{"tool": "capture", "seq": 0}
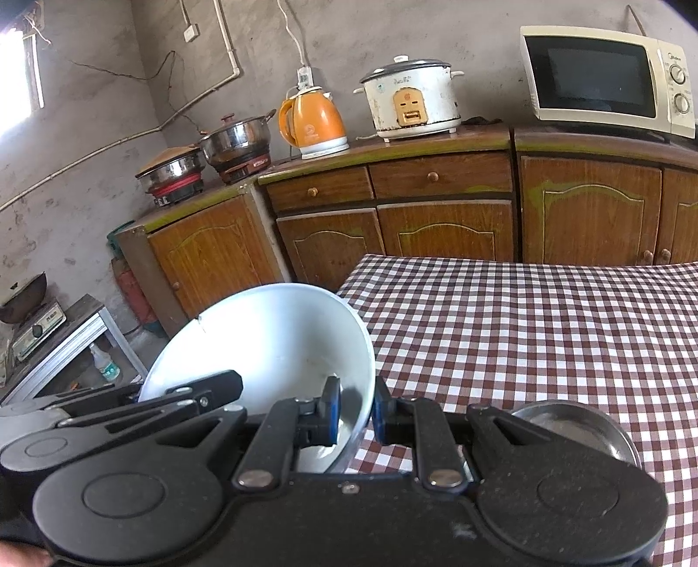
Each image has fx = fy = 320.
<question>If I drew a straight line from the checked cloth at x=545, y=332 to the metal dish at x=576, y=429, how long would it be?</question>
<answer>19.4 centimeters</answer>
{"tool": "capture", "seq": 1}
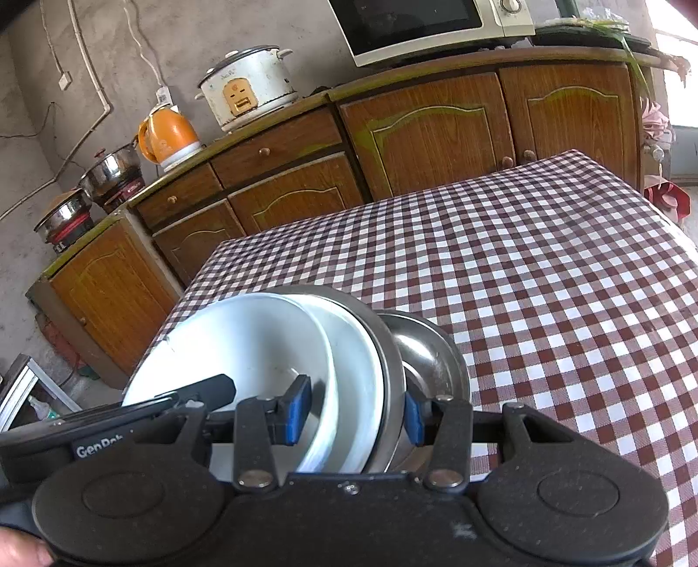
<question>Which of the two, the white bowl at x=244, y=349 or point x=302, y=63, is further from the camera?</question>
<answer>Point x=302, y=63</answer>
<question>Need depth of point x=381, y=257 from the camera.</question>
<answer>47.2 centimeters</answer>
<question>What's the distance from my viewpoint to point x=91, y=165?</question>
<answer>129.3 centimeters</answer>
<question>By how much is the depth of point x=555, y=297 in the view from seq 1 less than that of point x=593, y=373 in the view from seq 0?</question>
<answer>5.3 centimeters</answer>
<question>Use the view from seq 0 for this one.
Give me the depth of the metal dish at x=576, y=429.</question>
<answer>28.6 centimeters</answer>
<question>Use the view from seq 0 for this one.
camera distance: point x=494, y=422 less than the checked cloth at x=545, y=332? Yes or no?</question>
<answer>Yes</answer>
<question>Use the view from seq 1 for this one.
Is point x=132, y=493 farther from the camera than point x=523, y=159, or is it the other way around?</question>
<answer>Point x=523, y=159</answer>
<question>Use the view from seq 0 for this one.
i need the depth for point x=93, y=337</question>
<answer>96.6 centimeters</answer>
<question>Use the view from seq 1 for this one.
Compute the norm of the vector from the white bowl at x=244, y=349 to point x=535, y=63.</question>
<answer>77.4 centimeters</answer>
